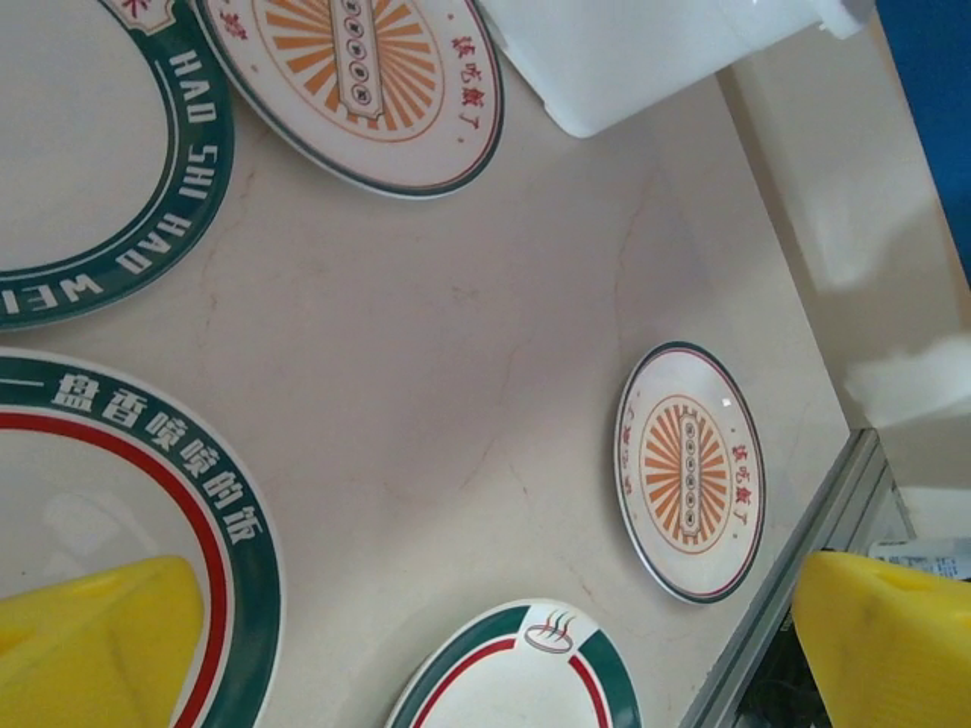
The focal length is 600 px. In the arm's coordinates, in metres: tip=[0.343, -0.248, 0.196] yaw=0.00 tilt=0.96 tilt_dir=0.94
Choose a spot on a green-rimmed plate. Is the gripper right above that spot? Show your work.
Green-rimmed plate: pixel (116, 122)
Spot straight below the gripper: (209, 557)
Offset right in the picture ≈ -0.052 m
Offset up in the picture ≈ 0.166 m
Picture right, in the arm's axes = (cos(yaw), sin(yaw)) = (cos(0.00), sin(0.00)) = (1.000, 0.000)
Picture up, in the arm's axes = (-sin(yaw), cos(yaw)) = (0.000, 1.000)
Move = offset right × picture right + offset up × picture up = -0.052 × (1.000, 0.000) + 0.166 × (0.000, 1.000) = (-0.052, 0.166) m
Goal = tip + move = (0.343, -0.248) + (-0.052, 0.166) = (0.291, -0.082) m
Distance to move = √((-0.052)² + 0.166²) = 0.174 m
Lined up (within 0.02 m)? 0.174 ≥ 0.02, so no
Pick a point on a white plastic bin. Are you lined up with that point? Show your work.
White plastic bin: pixel (601, 59)
Spot straight below the gripper: (209, 557)
Offset right in the picture ≈ 0.182 m
Offset up in the picture ≈ 0.286 m
Picture right, in the arm's axes = (cos(yaw), sin(yaw)) = (cos(0.00), sin(0.00)) = (1.000, 0.000)
Picture up, in the arm's axes = (-sin(yaw), cos(yaw)) = (0.000, 1.000)
Move = offset right × picture right + offset up × picture up = 0.182 × (1.000, 0.000) + 0.286 × (0.000, 1.000) = (0.182, 0.286) m
Goal = tip + move = (0.343, -0.248) + (0.182, 0.286) = (0.525, 0.038) m
Distance to move = √(0.182² + 0.286²) = 0.339 m
Lined up (within 0.02 m)? 0.339 ≥ 0.02, so no
